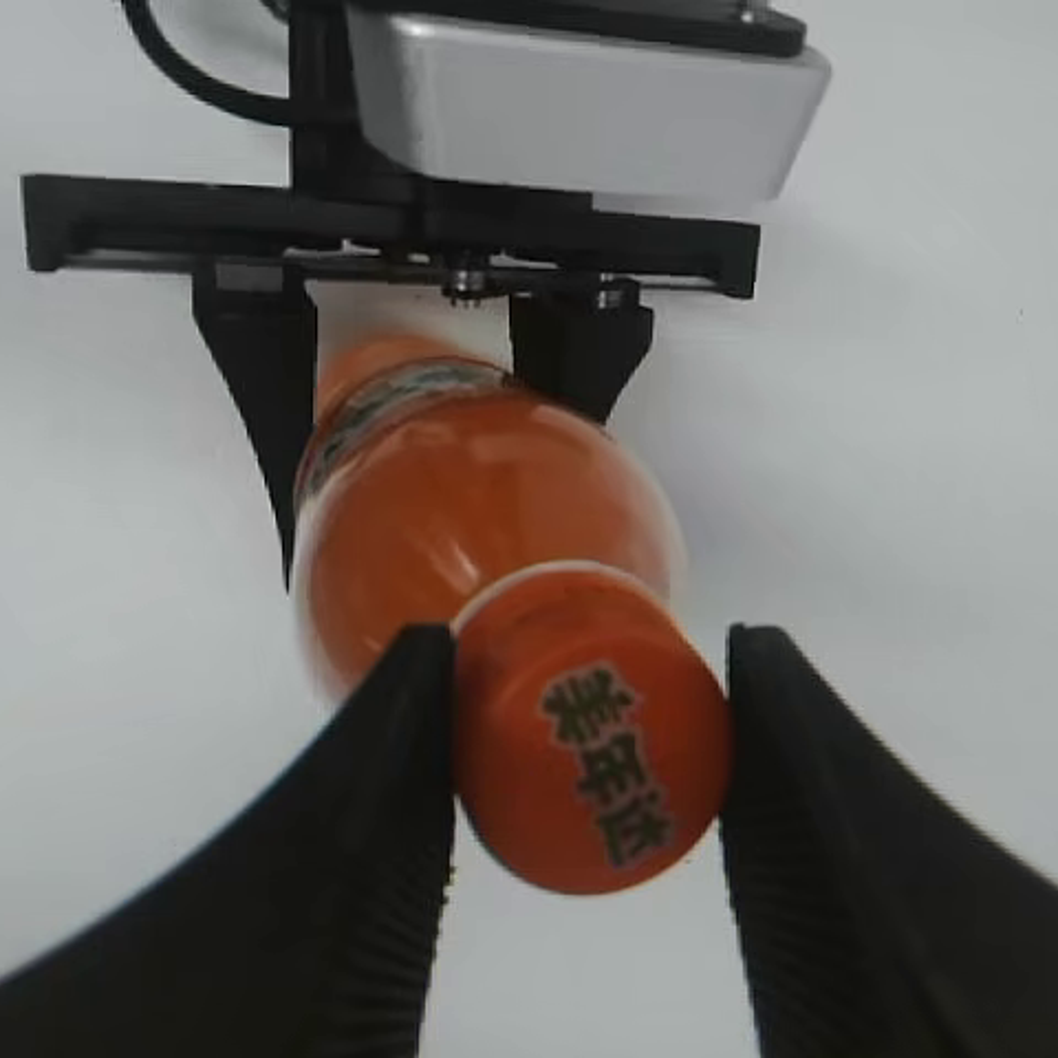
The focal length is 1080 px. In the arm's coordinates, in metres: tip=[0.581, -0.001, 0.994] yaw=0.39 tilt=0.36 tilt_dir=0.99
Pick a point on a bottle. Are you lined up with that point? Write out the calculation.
Bottle: at (470, 519)
Going straight down, the gripper lands at: (594, 714)
Offset right in the image: about -0.007 m
Offset up in the image: about 0.016 m
Image right, in the arm's axes = (cos(yaw), sin(yaw)) = (cos(0.39), sin(0.39)) = (0.925, 0.380)
Image up, in the arm's axes = (-sin(yaw), cos(yaw)) = (-0.380, 0.925)
Move = offset right * image right + offset up * image up = -0.007 * (0.925, 0.380) + 0.016 * (-0.380, 0.925) = (-0.013, 0.012) m
Target = tip + move = (0.581, -0.001) + (-0.013, 0.012) = (0.568, 0.011) m
Distance to move = sqrt((-0.013)^2 + 0.012^2) = 0.018 m
Lined up (within 0.02 m)? 0.018 < 0.02, so yes
